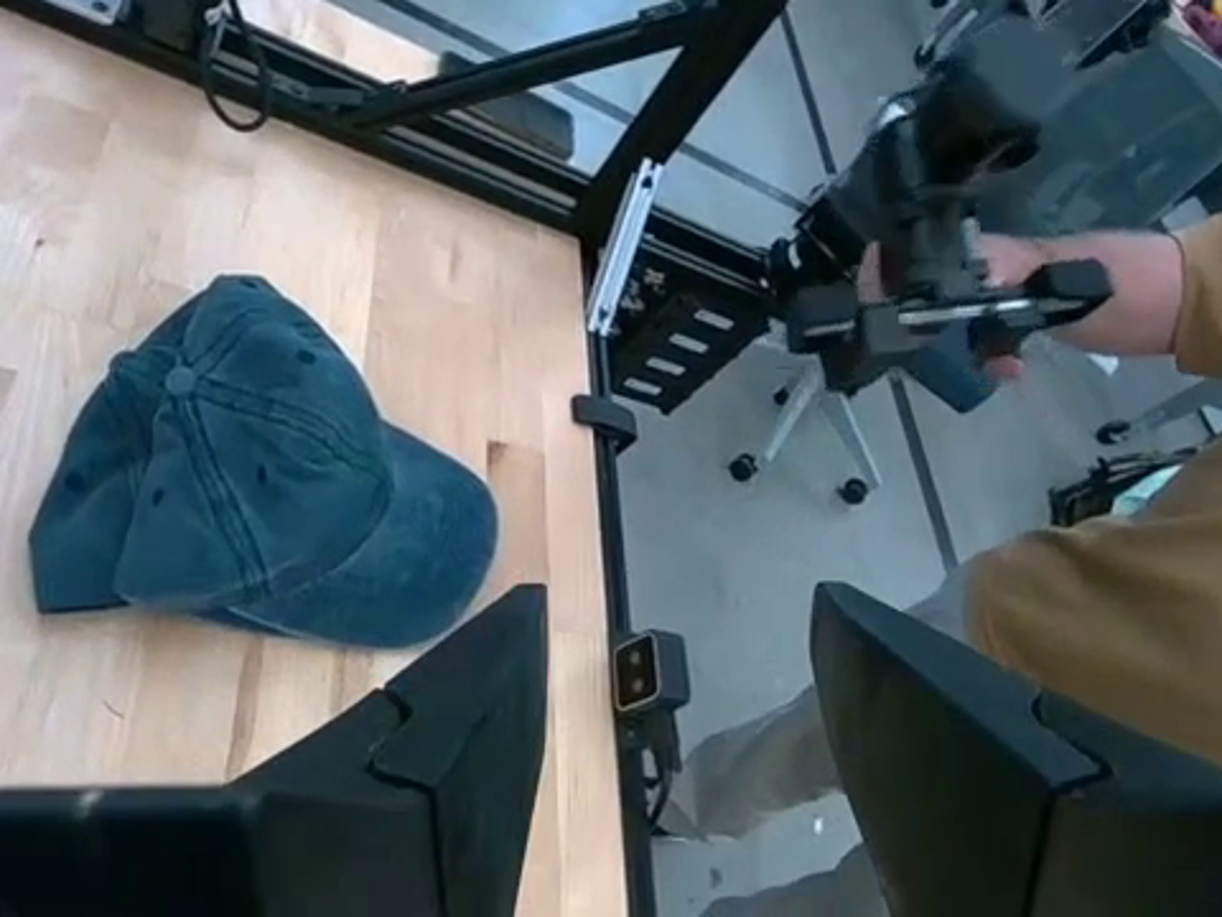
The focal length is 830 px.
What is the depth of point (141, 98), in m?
0.58
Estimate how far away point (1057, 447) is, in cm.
314.4
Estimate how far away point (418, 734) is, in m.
0.07
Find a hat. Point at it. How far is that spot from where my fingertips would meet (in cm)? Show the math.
Where the fingertips would meet: pixel (676, 611), depth: about 11.0 cm
Hat: pixel (250, 508), depth: about 41.5 cm
Forward = object depth - fingertip depth = 41.5 - 11.0 = 30.5 cm
Right of the fingertips: about -18.6 cm
Down from the fingertips: about 0.2 cm
Straight-line distance = sqrt(forward^2 + right^2 + down^2) = sqrt(30.5^2 + (-18.6)^2 + 0.2^2) = 35.7 cm
